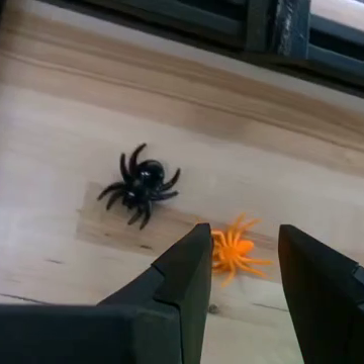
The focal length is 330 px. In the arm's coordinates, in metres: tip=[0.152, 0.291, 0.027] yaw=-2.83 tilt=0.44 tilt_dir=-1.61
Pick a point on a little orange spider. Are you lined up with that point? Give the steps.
Little orange spider: pixel (237, 249)
Where the gripper would land: (230, 233)
Error right in the image ≈ 0.003 m
Error up in the image ≈ -0.006 m
Image right, in the arm's axes = (cos(yaw), sin(yaw)) = (cos(-2.83), sin(-2.83)) = (-0.952, -0.307)
Image up, in the arm's axes = (-sin(yaw), cos(yaw)) = (0.307, -0.952)
Move = error right × image right + error up × image up = 0.003 × (-0.952, -0.307) + (-0.006) × (0.307, -0.952) = (-0.005, 0.005) m
New position = tip + move = (0.152, 0.291) + (-0.005, 0.005) = (0.147, 0.296) m
Length of the move = √((-0.005)² + 0.005²) = 0.007 m
Lined up (within 0.02 m)? 0.007 < 0.02, so yes
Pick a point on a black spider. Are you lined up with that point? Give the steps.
Black spider: pixel (138, 187)
Where the gripper would land: (230, 233)
Error right in the image ≈ -0.039 m
Error up in the image ≈ 0.020 m
Image right, in the arm's axes = (cos(yaw), sin(yaw)) = (cos(-2.83), sin(-2.83)) = (-0.952, -0.307)
Image up, in the arm's axes = (-sin(yaw), cos(yaw)) = (0.307, -0.952)
Move = error right × image right + error up × image up = -0.039 × (-0.952, -0.307) + 0.020 × (0.307, -0.952) = (0.043, -0.007) m
New position = tip + move = (0.152, 0.291) + (0.043, -0.007) = (0.195, 0.284) m
Length of the move = √(0.043² + (-0.007)²) = 0.044 m
Lined up (within 0.02 m)? 0.044 ≥ 0.02, so no
